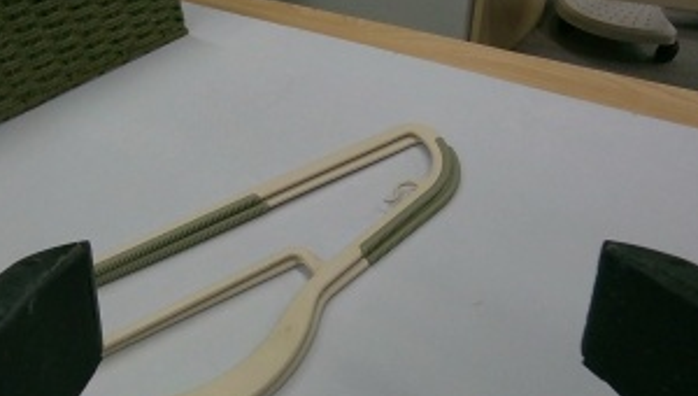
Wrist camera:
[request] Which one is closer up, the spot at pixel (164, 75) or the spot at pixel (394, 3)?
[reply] The spot at pixel (164, 75).
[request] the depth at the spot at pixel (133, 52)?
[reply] 0.484 metres.
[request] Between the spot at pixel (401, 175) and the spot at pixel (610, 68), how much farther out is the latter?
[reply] 1.315 metres.
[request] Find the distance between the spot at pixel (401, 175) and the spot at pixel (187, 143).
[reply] 0.162 metres.
